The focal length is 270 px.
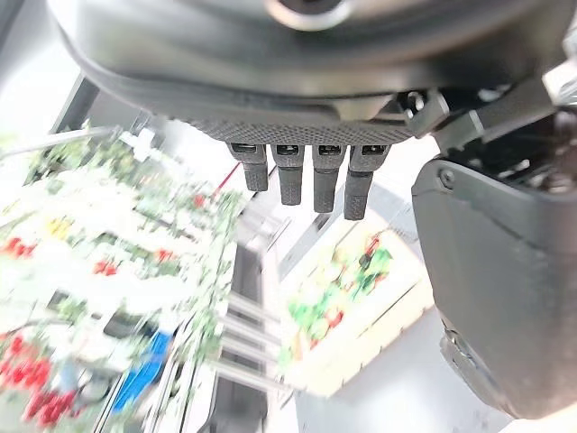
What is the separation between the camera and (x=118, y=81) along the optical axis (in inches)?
2.41

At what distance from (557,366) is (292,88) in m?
0.145

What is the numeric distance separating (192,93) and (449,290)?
0.439 feet

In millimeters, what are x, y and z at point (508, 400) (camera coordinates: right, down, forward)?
(106, 92, 142)

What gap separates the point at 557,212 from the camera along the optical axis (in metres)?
0.074

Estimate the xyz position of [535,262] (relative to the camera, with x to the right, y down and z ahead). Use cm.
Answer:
(7.1, 1.1, 8.4)

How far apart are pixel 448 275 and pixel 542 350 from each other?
0.042m

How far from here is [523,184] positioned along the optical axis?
3.11 inches

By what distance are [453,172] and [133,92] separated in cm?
9.4

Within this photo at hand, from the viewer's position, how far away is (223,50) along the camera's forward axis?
0.180 ft

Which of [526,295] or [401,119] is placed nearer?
[401,119]

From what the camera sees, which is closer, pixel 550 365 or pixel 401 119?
pixel 401 119

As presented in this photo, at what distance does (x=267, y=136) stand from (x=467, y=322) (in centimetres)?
12.8

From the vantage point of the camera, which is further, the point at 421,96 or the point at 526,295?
the point at 526,295

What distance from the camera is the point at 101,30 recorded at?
0.052m

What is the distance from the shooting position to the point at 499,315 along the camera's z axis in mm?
111

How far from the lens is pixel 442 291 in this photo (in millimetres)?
140

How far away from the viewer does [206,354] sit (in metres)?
0.971

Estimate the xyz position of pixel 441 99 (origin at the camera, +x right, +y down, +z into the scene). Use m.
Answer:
(0.030, -0.027, 0.060)

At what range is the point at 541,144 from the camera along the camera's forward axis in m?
0.082

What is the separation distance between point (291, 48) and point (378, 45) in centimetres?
1.6
